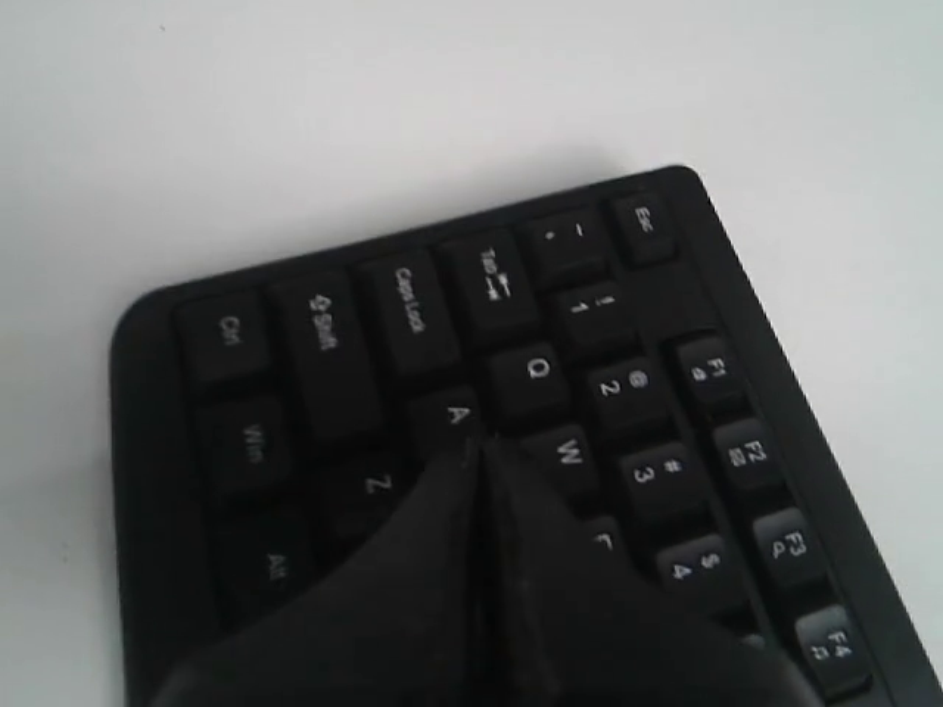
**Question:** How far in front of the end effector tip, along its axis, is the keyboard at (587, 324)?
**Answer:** approx. 4.6 cm

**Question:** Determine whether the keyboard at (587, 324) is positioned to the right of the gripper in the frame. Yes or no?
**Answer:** yes

